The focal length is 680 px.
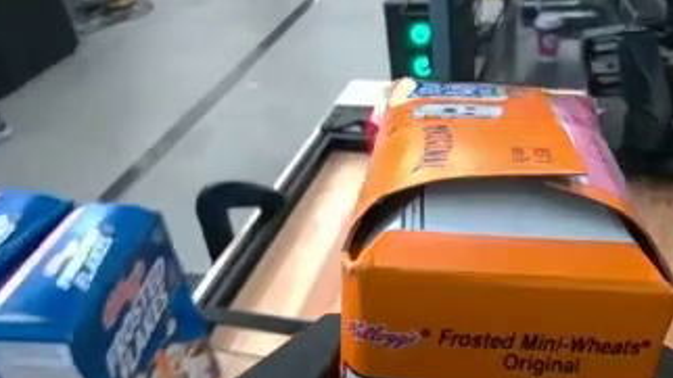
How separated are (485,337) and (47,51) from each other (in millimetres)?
3943

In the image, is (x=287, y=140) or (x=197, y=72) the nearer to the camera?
(x=287, y=140)

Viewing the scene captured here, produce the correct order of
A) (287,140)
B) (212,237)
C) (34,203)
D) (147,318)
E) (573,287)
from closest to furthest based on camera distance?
1. (573,287)
2. (147,318)
3. (34,203)
4. (212,237)
5. (287,140)

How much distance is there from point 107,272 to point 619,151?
1.975 ft

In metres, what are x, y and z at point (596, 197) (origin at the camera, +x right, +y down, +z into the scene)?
(0.032, 0.001, 0.081)

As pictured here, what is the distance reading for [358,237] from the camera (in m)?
0.081

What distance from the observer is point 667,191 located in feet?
2.212

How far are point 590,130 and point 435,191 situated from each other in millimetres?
32

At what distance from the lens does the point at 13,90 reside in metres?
3.497

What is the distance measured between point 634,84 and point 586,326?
1.606 feet

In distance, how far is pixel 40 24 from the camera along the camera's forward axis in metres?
3.618

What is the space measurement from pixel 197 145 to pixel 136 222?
253.4 centimetres

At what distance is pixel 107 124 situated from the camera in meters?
3.046

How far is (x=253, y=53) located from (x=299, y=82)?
47.3cm

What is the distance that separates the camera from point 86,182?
2656 millimetres

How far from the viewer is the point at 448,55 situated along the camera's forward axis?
6.377ft

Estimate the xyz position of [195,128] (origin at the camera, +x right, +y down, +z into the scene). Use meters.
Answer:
(-0.570, -0.245, 2.891)

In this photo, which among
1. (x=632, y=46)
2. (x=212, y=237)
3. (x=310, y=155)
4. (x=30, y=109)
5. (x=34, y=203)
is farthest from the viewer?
(x=30, y=109)

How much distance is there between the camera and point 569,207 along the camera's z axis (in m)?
0.082

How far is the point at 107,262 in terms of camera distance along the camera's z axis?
0.861ft

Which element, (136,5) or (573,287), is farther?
(136,5)

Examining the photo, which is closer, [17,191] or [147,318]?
[147,318]

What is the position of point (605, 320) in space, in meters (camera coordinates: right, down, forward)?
(0.029, 0.014, 0.071)
